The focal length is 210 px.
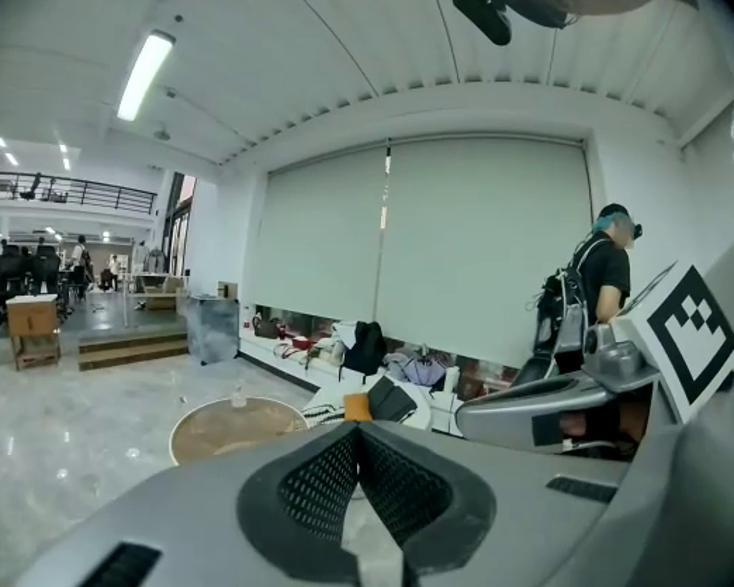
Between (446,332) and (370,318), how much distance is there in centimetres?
68.0

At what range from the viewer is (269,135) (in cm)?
220.7

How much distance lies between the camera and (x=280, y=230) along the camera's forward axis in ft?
7.976

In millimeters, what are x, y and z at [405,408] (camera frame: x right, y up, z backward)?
(244, -699, -1172)

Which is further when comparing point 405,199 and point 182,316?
point 182,316

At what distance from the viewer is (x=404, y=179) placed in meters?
1.842

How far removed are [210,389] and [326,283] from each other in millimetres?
1549

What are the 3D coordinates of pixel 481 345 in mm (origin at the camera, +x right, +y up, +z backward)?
(897, -389, -1518)

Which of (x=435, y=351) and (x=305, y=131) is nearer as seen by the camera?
(x=435, y=351)

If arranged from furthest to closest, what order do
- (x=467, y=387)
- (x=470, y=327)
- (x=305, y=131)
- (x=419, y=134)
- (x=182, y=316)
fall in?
(x=182, y=316) > (x=305, y=131) > (x=419, y=134) > (x=470, y=327) > (x=467, y=387)

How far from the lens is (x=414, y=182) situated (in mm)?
1804

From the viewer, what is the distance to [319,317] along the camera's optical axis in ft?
7.704

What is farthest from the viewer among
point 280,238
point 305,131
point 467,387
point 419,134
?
point 280,238

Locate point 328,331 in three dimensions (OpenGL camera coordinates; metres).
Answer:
(-0.453, -0.444, -2.426)

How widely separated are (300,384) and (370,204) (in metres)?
1.926

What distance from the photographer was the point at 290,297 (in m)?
2.309

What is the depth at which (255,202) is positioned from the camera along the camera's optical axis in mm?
2502

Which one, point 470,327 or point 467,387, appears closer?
point 467,387

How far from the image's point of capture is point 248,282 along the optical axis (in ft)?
8.271

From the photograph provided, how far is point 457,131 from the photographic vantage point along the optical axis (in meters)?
1.605

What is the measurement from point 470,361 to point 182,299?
4.448 metres

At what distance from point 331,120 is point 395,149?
722 mm

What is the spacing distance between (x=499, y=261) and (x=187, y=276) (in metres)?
4.045
